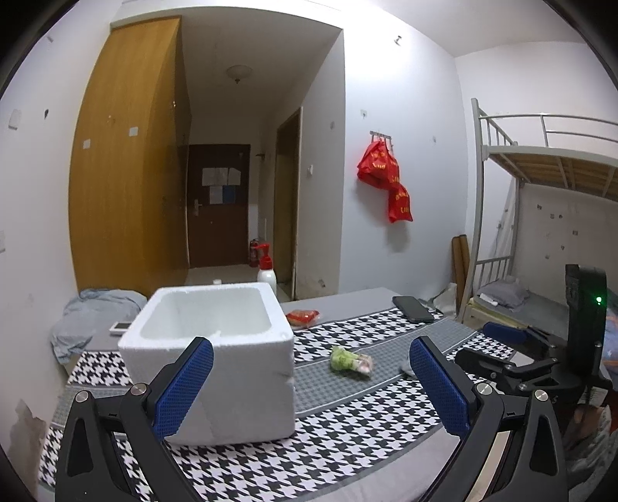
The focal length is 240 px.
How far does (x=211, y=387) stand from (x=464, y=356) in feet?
0.747

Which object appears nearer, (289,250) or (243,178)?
(289,250)

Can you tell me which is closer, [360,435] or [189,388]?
[189,388]

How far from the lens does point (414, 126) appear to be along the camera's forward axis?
159.7 cm

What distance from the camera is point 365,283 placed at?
1.750 metres

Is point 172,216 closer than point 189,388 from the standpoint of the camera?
No

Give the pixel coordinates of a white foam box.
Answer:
(216, 359)

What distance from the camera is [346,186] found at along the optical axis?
1.493 meters

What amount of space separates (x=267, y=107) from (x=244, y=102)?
400 millimetres

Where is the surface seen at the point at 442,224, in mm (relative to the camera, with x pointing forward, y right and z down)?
(1990, 1251, -417)

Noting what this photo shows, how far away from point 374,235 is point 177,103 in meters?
2.258

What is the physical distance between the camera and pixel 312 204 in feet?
6.410

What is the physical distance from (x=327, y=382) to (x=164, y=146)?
2089 mm

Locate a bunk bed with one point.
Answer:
(546, 158)

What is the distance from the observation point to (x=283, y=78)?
209.8 centimetres

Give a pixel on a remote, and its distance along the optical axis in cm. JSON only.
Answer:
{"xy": [121, 327], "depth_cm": 43.0}

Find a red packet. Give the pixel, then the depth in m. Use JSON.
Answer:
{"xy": [303, 317], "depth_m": 0.555}

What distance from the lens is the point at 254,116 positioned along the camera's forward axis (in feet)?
11.129

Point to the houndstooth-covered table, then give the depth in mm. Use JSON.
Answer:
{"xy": [348, 436], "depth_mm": 256}

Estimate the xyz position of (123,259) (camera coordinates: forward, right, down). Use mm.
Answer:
(1125, -1142, -58)

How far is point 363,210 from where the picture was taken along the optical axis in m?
1.591

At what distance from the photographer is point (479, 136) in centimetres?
105.3
